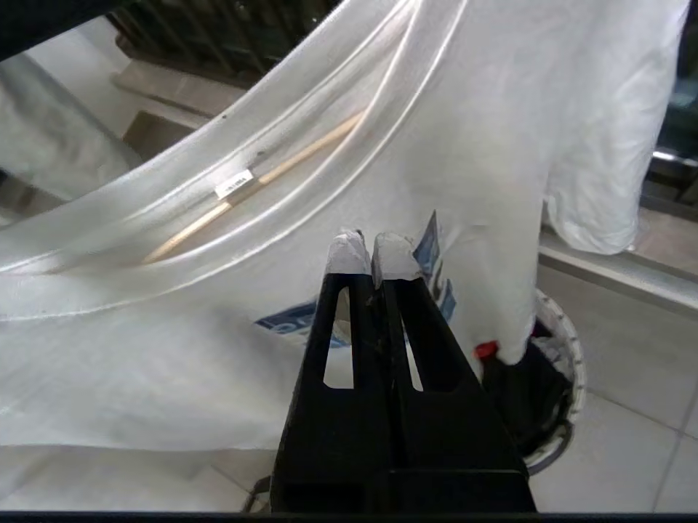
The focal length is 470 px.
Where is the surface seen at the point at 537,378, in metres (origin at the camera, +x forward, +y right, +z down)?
(0.833, 0.327, 0.203)

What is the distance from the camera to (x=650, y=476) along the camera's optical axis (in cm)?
97.5

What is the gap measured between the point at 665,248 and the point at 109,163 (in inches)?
45.05

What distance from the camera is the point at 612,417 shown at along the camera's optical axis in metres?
1.031

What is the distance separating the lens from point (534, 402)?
0.814m

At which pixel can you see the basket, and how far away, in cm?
[556,378], 81.6 cm

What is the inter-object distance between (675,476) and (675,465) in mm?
19

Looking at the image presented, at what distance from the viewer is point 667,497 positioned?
3.130ft

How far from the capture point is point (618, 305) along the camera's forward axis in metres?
1.095

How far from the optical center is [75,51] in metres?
1.327

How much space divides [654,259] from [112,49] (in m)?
1.504

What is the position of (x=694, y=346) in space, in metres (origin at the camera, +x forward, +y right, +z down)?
(1.026, 0.734, 0.182)

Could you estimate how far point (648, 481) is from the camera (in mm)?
974

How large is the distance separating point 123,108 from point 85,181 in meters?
0.640

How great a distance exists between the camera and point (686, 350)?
1.027 m
